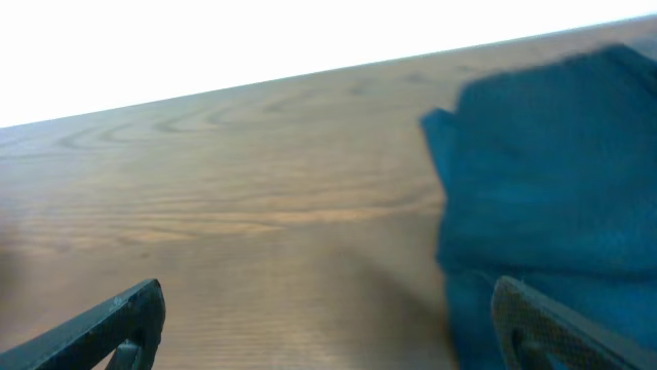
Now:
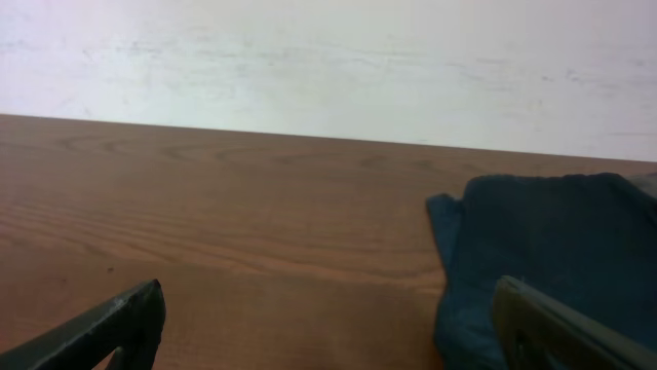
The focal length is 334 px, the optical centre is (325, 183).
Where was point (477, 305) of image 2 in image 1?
[475, 217]
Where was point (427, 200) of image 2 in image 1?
[420, 119]
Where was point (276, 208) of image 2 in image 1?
[276, 161]
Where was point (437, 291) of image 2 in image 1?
[438, 210]
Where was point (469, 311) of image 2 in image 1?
[467, 224]
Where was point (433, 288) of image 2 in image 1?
[434, 207]
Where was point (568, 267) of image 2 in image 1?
[563, 160]
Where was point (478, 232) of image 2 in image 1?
[473, 142]
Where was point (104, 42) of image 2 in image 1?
[59, 31]
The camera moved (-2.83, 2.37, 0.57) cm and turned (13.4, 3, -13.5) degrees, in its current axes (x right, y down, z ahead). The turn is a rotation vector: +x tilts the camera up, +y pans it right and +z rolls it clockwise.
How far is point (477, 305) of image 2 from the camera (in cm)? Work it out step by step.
Match in image 1: (475, 217)
Lens distortion: small
Without the rotation = (475, 217) rotated by (-13.4, -3, 13.5) degrees = (442, 332)
Disparity in x = 442 - 477 = -35 px
Pixels from centre = 442 - 325 = 117 px
Depth = (focal length · move right - pixels from centre · move ahead) / disparity = (334 · (-2.83) - 117 · 0.57) / (-35) = (-945.22 - 66.69) / (-35) = -1011.91 / (-35) = 28.9 cm
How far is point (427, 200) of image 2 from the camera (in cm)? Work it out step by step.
Match in image 1: (420, 119)
Lens distortion: small
Without the rotation = (420, 119) rotated by (-13.4, -3, 13.5) degrees = (404, 219)
Disparity in x = 404 - 427 = -23 px
Pixels from centre = 404 - 325 = 79 px
Depth = (focal length · move right - pixels from centre · move ahead) / disparity = (334 · (-2.83) - 79 · 0.57) / (-23) = (-945.22 - 45.03) / (-23) = -990.25 / (-23) = 43.1 cm
